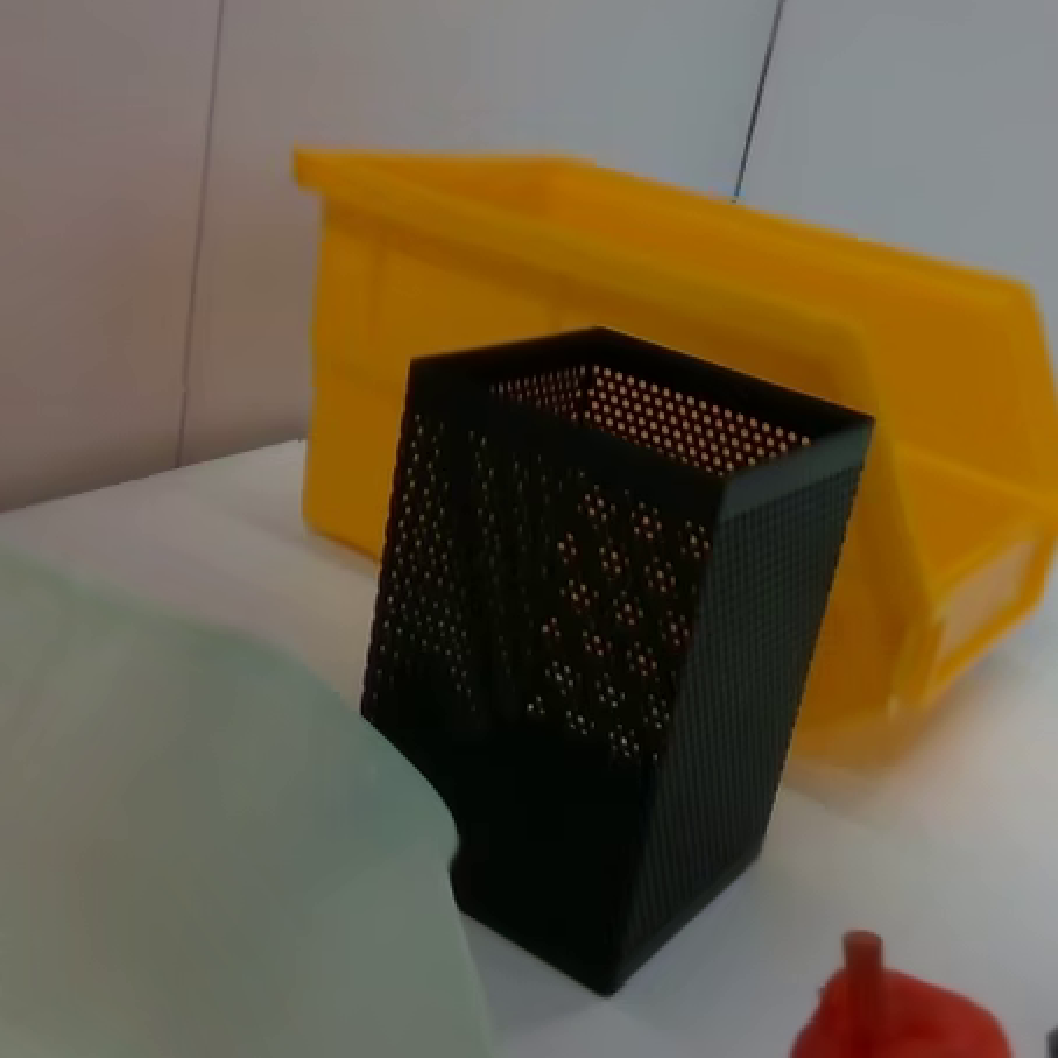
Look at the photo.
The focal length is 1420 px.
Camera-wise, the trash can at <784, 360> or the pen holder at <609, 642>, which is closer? the pen holder
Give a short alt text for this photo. Objects on a white tabletop
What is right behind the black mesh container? A yellow plastic bin is right behind the black mesh container.
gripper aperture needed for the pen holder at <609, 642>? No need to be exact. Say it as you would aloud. nine centimetres
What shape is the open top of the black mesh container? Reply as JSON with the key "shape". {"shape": "rectangular"}
